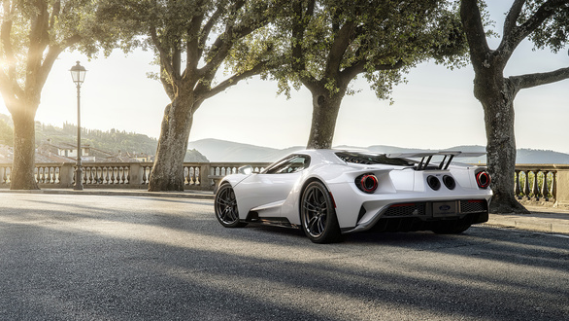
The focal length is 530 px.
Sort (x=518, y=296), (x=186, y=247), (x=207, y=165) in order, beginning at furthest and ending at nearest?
(x=207, y=165)
(x=186, y=247)
(x=518, y=296)

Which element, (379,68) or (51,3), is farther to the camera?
(51,3)

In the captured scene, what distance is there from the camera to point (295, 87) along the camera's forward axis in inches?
891

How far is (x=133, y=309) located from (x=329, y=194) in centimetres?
332

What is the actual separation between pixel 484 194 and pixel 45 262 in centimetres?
528

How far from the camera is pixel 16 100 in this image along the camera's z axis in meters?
25.0

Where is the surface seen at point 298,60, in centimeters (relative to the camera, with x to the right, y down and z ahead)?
(50, -351, 1872)

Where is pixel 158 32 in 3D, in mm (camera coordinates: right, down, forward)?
(-5163, -5244, 21821)

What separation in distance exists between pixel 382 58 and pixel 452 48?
266cm

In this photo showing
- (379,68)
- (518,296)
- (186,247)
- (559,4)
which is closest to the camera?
(518,296)

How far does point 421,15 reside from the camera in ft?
57.5

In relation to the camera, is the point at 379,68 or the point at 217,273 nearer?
the point at 217,273

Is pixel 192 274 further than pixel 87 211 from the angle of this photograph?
No

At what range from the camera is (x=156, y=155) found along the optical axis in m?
22.8

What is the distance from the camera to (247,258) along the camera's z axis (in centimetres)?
578

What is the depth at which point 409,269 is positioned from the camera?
201 inches

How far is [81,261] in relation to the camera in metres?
5.65

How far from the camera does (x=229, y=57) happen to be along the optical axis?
24.2m

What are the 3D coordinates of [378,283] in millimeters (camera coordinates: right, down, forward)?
(803, 1052, 4543)

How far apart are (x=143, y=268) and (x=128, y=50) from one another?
18.6 meters

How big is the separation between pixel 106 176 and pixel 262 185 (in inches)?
874

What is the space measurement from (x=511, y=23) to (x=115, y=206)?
10.7m

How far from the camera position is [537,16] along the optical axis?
12.1m
